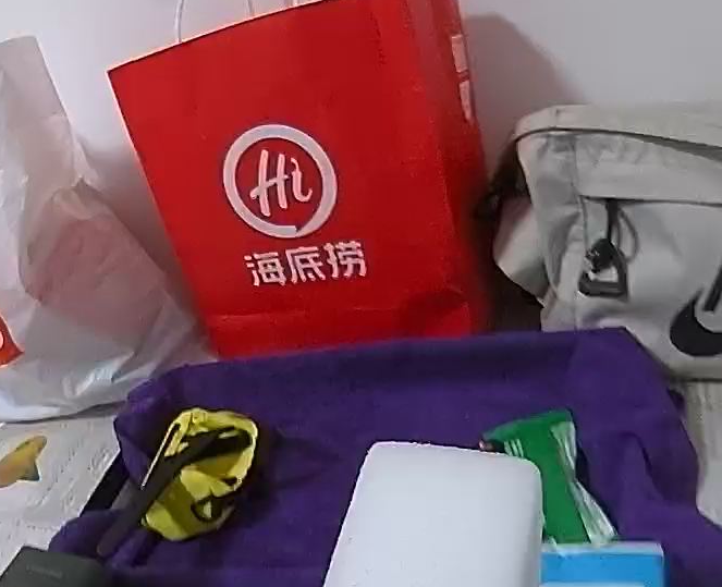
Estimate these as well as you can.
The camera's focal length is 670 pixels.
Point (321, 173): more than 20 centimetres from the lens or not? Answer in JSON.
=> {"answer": true}
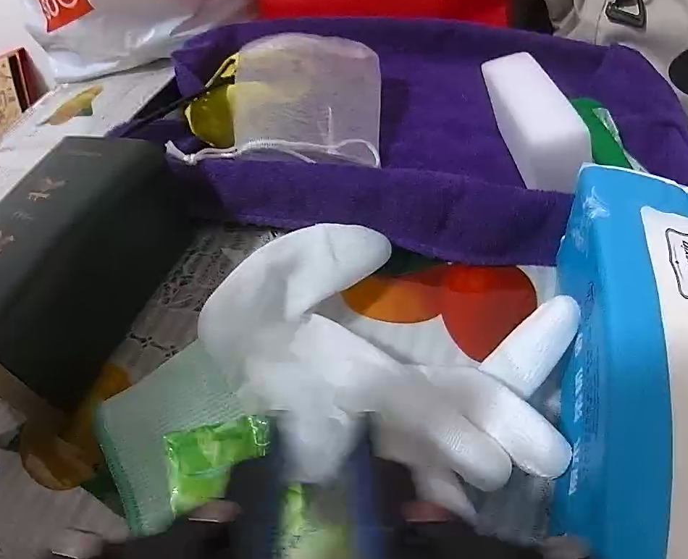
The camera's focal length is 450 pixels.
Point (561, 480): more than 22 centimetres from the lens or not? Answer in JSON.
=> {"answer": false}
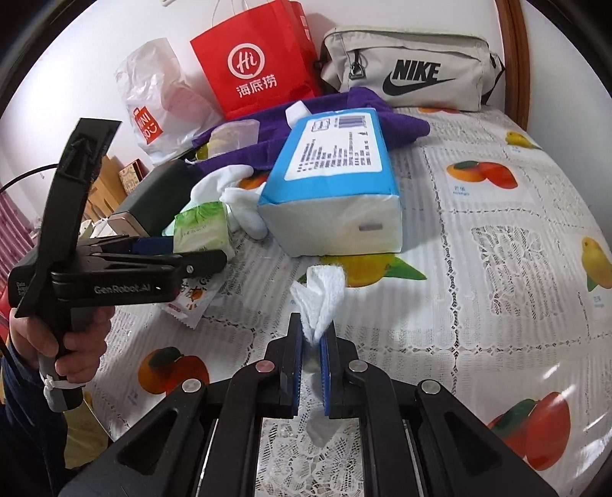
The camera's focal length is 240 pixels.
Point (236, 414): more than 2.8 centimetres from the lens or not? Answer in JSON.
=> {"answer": true}
